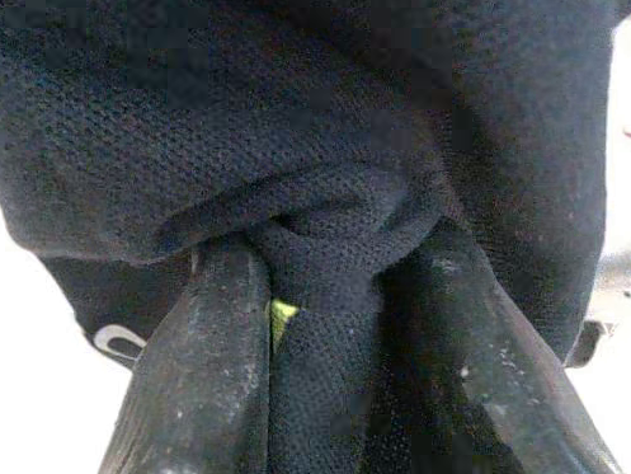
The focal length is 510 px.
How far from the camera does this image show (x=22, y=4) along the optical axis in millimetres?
53

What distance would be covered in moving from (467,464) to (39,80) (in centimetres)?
6.5

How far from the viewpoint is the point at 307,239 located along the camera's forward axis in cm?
6.8

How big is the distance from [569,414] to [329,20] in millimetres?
51

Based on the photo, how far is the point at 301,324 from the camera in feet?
0.23

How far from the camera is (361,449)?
0.241 ft

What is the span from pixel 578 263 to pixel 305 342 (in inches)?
1.97

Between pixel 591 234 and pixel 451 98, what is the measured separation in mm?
37

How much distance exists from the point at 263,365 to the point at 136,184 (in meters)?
0.03

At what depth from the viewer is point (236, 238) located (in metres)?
0.07

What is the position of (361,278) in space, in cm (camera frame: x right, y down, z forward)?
(0.6, 0.6, 7.1)

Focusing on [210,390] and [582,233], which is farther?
[582,233]

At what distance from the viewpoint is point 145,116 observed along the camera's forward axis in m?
0.06

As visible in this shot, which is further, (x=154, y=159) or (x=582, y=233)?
(x=582, y=233)

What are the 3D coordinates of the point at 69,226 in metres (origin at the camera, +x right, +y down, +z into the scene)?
(-0.035, -0.001, 0.071)

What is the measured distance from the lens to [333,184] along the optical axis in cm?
6.5

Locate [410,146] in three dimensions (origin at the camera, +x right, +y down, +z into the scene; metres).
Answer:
(0.013, -0.012, 0.070)

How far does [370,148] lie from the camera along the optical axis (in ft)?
0.22

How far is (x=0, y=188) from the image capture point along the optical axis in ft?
0.23

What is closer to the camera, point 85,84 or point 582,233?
point 85,84

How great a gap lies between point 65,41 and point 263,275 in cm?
3.9
